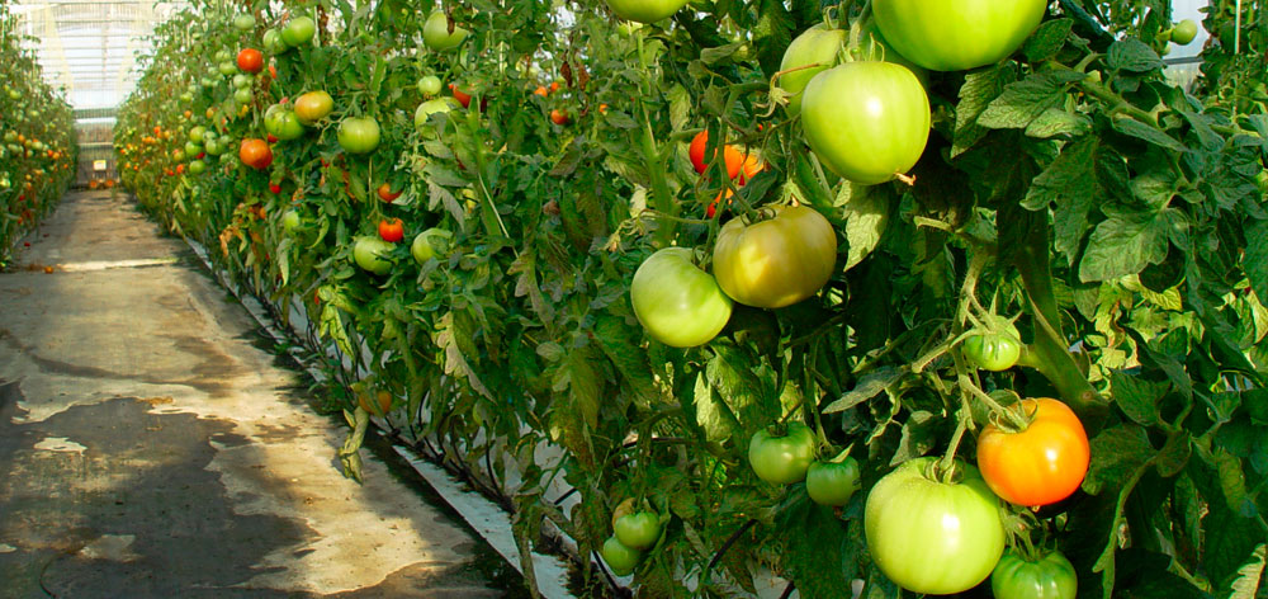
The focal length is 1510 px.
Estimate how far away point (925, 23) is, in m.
0.889
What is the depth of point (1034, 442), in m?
0.936
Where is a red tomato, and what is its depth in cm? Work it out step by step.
Location: (1036, 456)
Edges: (987, 481), (1086, 432)
Span in pixels = √((1086 − 987)² + (481 − 432)²) = 110 px
Physical span ≈ 6.9 cm
Depth = focal length × physical span / span in pixels = 1510 × 6.9 / 110 = 94.7 cm
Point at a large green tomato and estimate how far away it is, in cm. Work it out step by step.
Location: (866, 119)
Edges: (802, 103), (928, 137)
Span in pixels = √((928 − 802)² + (137 − 103)²) = 131 px
Physical span ≈ 7.9 cm
Depth = focal length × physical span / span in pixels = 1510 × 7.9 / 131 = 91.1 cm
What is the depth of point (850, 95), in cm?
89.7
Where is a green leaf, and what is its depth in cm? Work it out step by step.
Location: (1028, 99)
Edges: (980, 125), (1080, 72)
Span in pixels = √((1080 − 980)² + (125 − 72)²) = 113 px
Physical span ≈ 6.8 cm
Depth = focal length × physical span / span in pixels = 1510 × 6.8 / 113 = 90.9 cm
